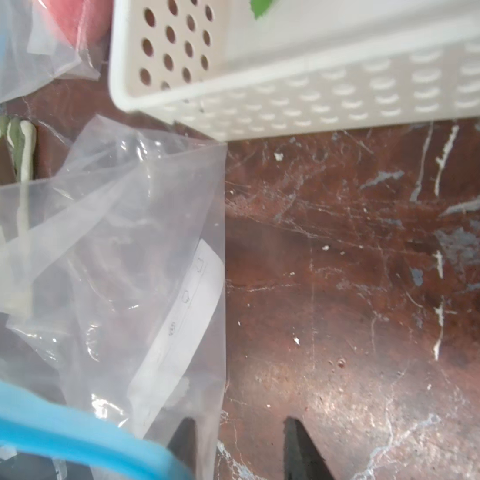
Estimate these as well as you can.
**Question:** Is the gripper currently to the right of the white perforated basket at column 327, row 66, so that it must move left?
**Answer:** no

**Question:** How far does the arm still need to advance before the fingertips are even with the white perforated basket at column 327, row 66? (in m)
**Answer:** 0.055 m

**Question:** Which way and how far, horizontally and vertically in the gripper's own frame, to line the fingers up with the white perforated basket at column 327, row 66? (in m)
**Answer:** right: 0.029 m / up: 0.099 m

